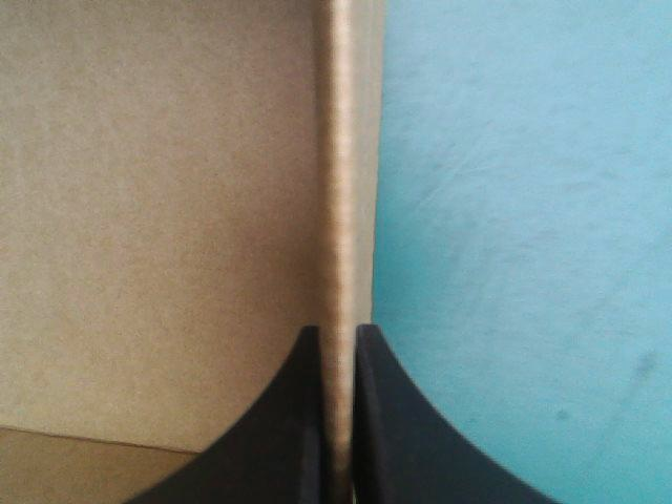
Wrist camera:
1. From this vantage point, how far off is the surface at (108,360)? (Unit: metres)
0.211
2. How far is the box at (159,210) from where the picture was taken? (Unit: metres)
0.199
3. what depth is the surface at (532,88) at
(Unit: metres)
0.202
4. What's the camera's distance to the surface at (465,384)? (Unit: metres)
0.219
5. Camera-to-surface at (517,285) range? (Unit: metres)
0.212
